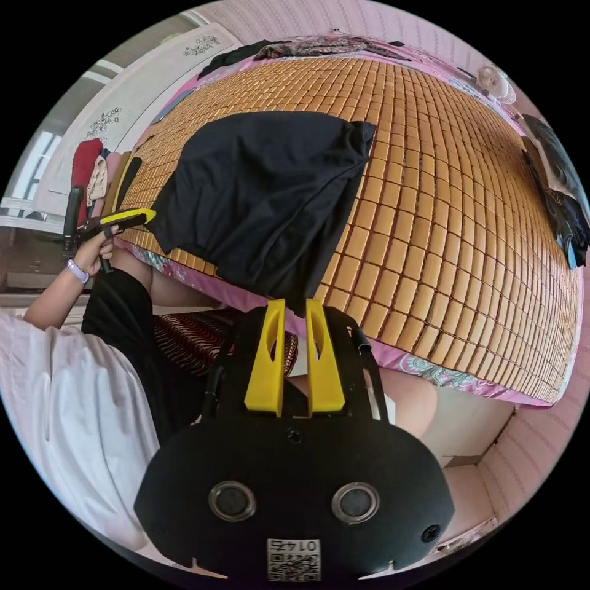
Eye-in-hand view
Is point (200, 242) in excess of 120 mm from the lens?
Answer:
Yep
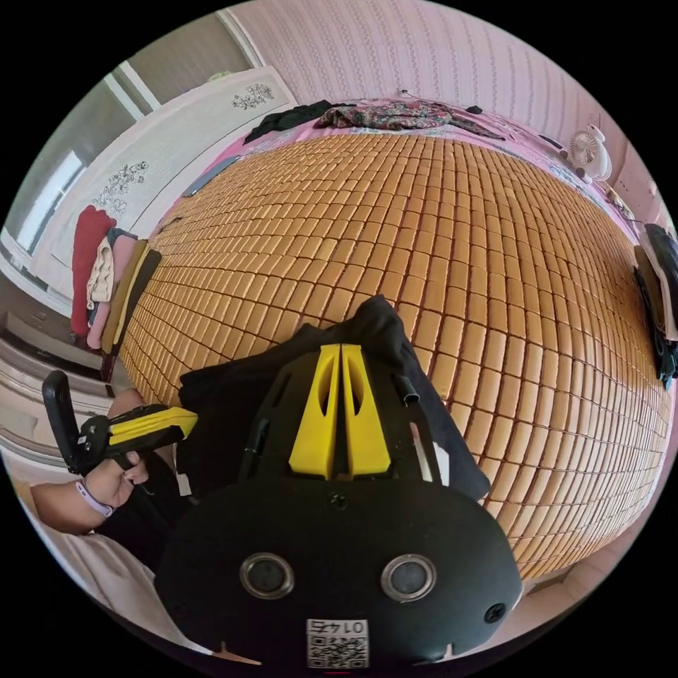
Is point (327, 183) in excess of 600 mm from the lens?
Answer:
Nope
